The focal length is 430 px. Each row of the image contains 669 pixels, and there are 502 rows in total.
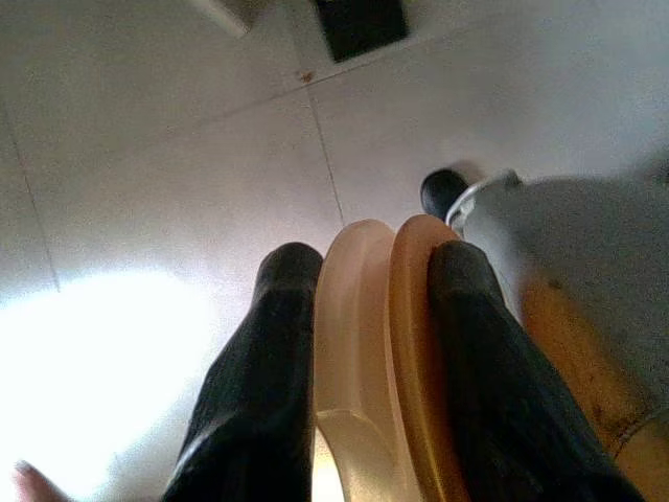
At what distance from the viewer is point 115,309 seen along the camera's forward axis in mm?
751

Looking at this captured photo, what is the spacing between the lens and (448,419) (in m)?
0.068

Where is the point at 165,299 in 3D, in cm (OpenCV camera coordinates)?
(-29.5, 8.4, 72.6)

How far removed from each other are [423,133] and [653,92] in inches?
11.78

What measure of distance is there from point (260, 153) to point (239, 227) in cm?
12.1

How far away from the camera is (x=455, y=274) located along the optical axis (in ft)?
0.271

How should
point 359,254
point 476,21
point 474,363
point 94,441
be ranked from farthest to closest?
point 94,441
point 476,21
point 359,254
point 474,363

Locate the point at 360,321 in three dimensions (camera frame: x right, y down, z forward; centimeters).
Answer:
(0.4, 1.4, 8.3)

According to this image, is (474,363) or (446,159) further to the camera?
(446,159)

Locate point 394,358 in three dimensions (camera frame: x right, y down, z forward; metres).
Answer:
(0.010, 0.019, 0.074)

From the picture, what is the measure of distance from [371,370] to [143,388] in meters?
0.815

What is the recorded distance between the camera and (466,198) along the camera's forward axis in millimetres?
272

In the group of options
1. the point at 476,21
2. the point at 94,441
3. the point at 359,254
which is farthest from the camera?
the point at 94,441

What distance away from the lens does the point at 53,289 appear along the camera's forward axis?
0.774 metres

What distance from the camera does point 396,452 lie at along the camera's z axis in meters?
0.071

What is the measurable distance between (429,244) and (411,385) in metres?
0.040

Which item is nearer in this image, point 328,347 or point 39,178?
point 328,347

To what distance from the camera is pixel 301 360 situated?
0.065 metres

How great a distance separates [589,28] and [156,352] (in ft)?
2.726

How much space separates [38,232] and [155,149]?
291 mm

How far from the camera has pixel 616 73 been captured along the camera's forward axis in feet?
1.846

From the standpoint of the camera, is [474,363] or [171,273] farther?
[171,273]

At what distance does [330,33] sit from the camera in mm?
605
